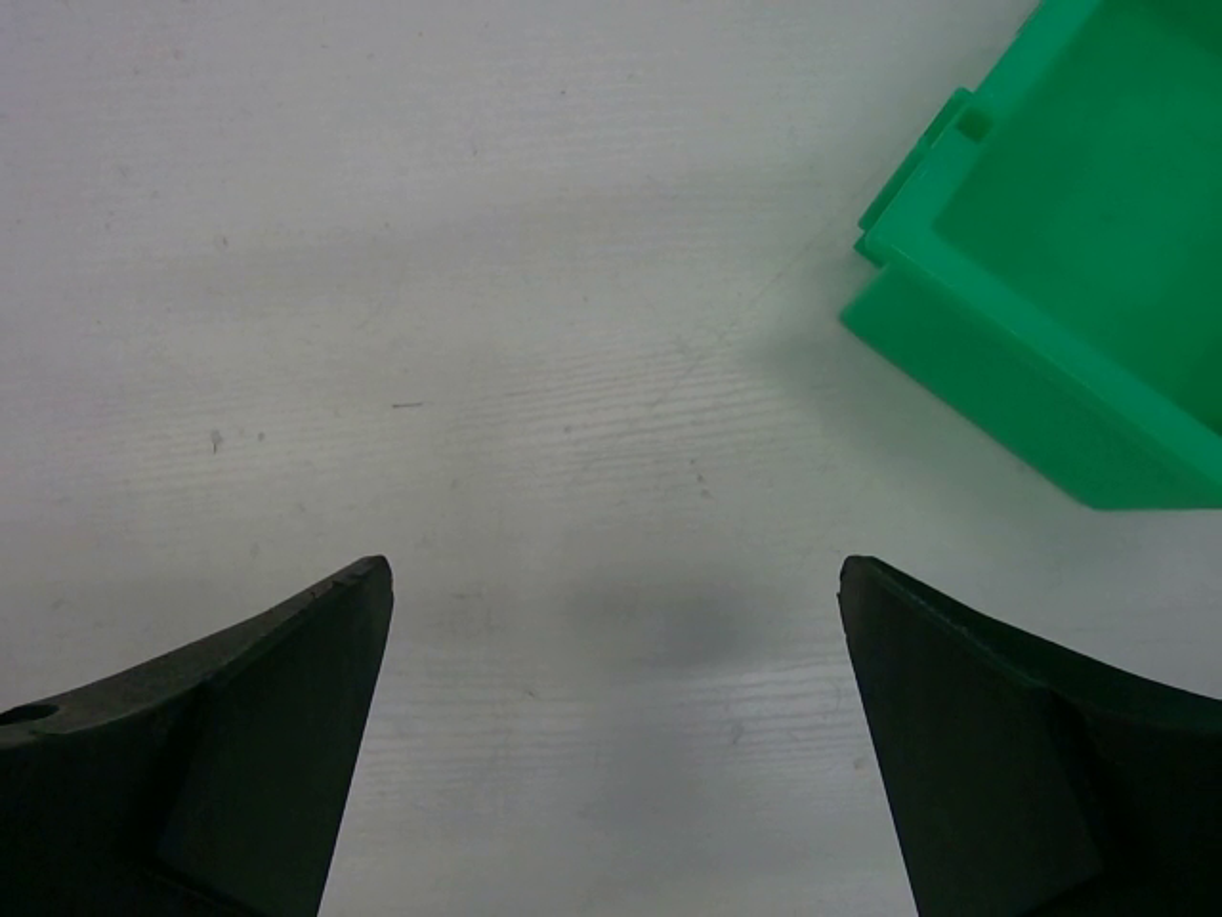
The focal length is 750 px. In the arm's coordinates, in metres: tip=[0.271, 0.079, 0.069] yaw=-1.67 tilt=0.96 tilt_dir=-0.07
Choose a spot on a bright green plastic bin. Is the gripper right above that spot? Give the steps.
Bright green plastic bin: pixel (1041, 237)
Going straight down, the gripper lands at: (631, 550)
Offset right in the image ≈ 0.128 m
Offset up in the image ≈ 0.097 m
Image right, in the arm's axes = (cos(yaw), sin(yaw)) = (cos(-1.67), sin(-1.67)) = (-0.099, -0.995)
Image up, in the arm's axes = (-sin(yaw), cos(yaw)) = (0.995, -0.099)
Move = offset right * image right + offset up * image up = 0.128 * (-0.099, -0.995) + 0.097 * (0.995, -0.099) = (0.084, -0.137) m
New position = tip + move = (0.271, 0.079) + (0.084, -0.137) = (0.355, -0.058) m
Length of the move = sqrt(0.084^2 + (-0.137)^2) = 0.161 m
Lined up (within 0.02 m)? 0.161 >= 0.02, so no
